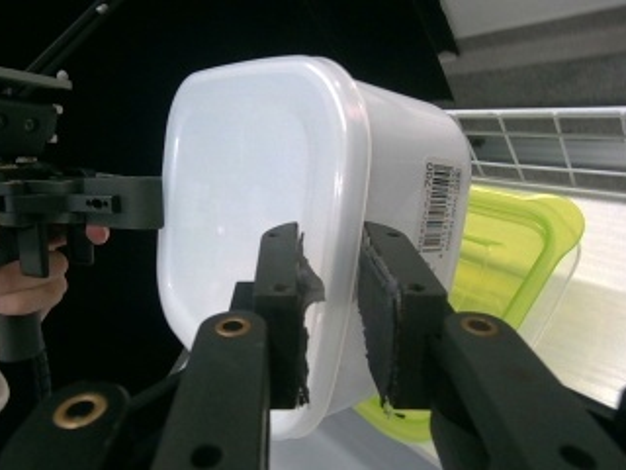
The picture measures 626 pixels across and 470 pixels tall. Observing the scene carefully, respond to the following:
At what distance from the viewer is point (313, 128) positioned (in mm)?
118

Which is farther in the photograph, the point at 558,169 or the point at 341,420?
the point at 341,420

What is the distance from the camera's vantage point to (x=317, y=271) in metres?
0.11

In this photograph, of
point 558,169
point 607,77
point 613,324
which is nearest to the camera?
point 613,324

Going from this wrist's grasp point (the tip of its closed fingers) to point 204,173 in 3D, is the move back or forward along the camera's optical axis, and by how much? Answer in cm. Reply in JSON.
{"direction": "forward", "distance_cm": 7.1}

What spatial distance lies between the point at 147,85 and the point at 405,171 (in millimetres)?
1045

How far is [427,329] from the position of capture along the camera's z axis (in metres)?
0.08

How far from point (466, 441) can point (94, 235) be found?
0.22m

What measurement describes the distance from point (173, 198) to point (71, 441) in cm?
16.1

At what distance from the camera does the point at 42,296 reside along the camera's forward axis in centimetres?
23.5

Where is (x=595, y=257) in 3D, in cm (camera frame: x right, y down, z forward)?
(13.2, 1.0, 20.3)

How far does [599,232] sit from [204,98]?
0.639 ft

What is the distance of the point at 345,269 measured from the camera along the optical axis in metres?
0.11

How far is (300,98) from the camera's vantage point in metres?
0.12

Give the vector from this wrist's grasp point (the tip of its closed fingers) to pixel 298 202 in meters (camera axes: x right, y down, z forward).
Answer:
(-0.008, -0.016, 0.017)

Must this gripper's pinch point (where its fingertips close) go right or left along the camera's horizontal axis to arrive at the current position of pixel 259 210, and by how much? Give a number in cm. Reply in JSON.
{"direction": "left", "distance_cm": 2.4}

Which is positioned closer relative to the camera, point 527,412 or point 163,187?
point 527,412

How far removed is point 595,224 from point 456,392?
0.19 m

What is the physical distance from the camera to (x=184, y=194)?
195mm

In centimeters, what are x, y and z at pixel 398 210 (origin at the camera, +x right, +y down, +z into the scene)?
(2.7, -0.8, 13.7)

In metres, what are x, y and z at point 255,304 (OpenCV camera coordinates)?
(-0.011, 0.013, 0.077)

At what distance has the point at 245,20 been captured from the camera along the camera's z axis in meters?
1.15

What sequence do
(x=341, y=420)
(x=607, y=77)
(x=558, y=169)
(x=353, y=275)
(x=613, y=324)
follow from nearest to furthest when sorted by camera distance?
(x=353, y=275) → (x=613, y=324) → (x=558, y=169) → (x=341, y=420) → (x=607, y=77)

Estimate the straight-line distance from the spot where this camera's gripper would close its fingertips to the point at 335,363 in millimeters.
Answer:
29

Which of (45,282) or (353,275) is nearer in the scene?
(353,275)

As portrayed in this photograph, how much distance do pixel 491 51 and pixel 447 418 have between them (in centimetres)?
158.5

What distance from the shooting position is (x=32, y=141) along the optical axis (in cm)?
22.9
